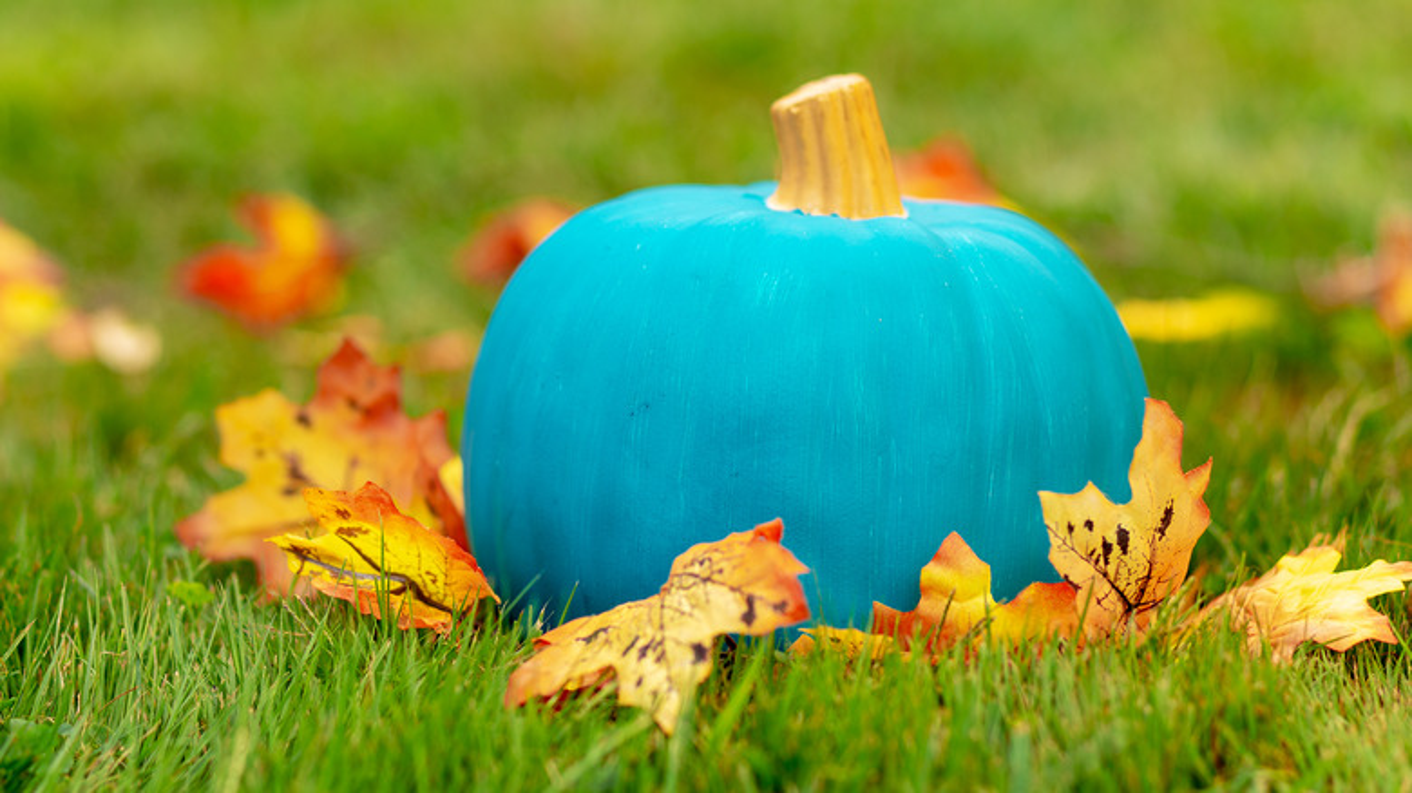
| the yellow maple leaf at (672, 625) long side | 9.8 centimetres |
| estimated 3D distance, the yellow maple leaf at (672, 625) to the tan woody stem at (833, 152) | 18.4 centimetres |
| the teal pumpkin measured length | 21.7 centimetres |
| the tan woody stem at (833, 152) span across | 3.8 centimetres |
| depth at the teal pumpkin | 58.0 centimetres |
